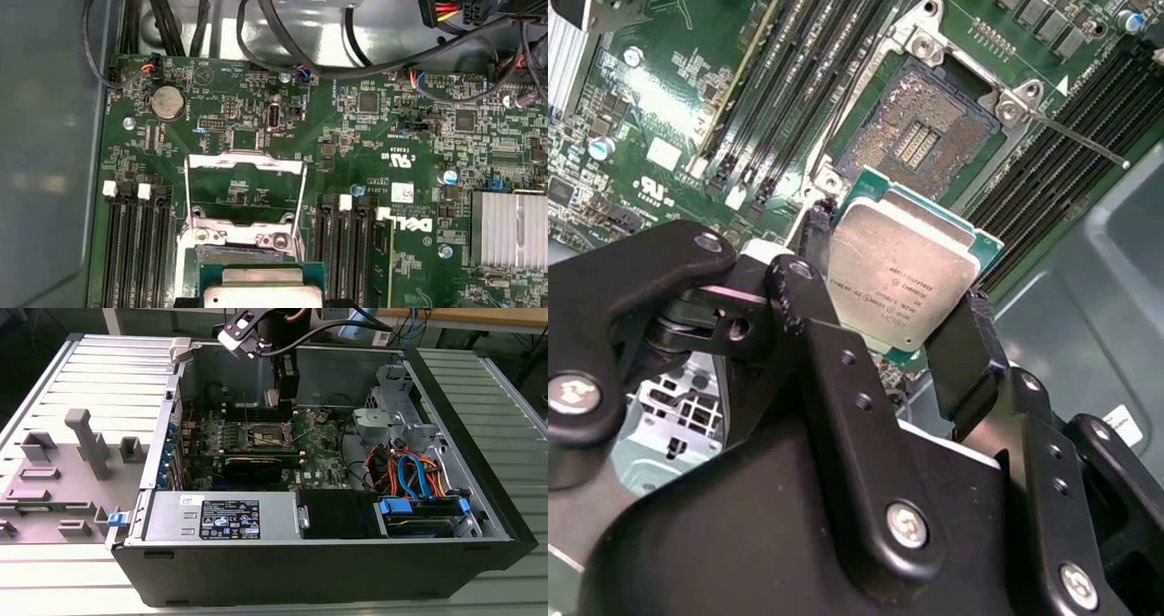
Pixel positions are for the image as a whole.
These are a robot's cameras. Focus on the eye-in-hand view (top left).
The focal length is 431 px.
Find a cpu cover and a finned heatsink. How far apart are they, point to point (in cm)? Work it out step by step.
Cpu cover: pixel (243, 160), depth ≈ 25.8 cm
Finned heatsink: pixel (514, 229), depth ≈ 24.1 cm
Gap in the image plane ≈ 15.8 cm
Depth gap = 25.8 - 24.1 = 1.7 cm
Distance = √(gap in the image plane² + depth gap²) = √(15.8² + 1.7²) = 15.9 cm
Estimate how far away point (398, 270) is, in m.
0.25
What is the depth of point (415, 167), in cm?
25.8
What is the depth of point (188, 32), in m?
0.29
